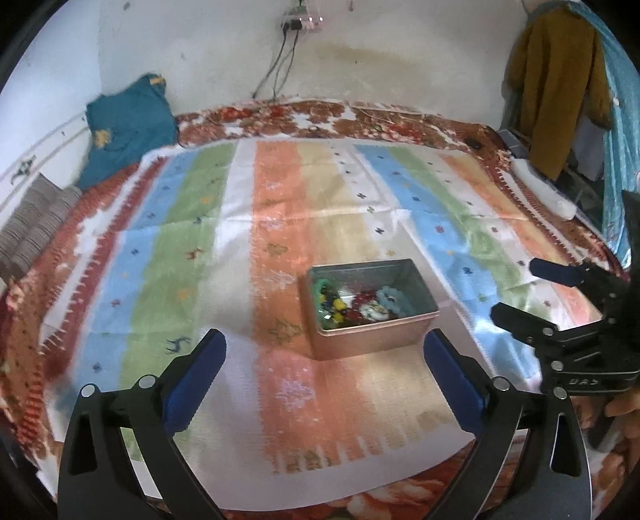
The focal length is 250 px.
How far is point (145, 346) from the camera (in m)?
0.24
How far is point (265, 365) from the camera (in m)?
0.26
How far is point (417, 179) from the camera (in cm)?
62.3
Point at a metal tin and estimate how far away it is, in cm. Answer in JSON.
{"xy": [347, 342], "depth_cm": 24.9}
